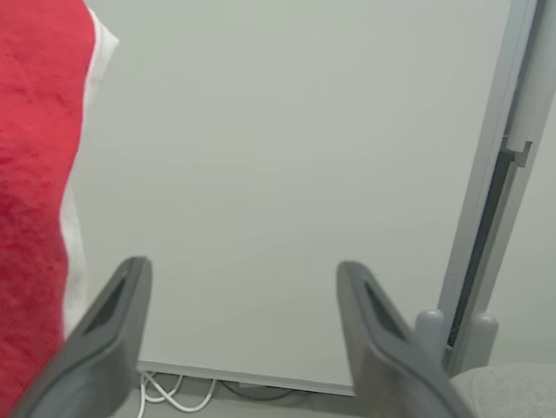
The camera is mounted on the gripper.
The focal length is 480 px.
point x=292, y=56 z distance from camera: 62 centimetres
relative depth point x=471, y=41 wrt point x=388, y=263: -10 centimetres
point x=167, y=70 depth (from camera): 64 centimetres
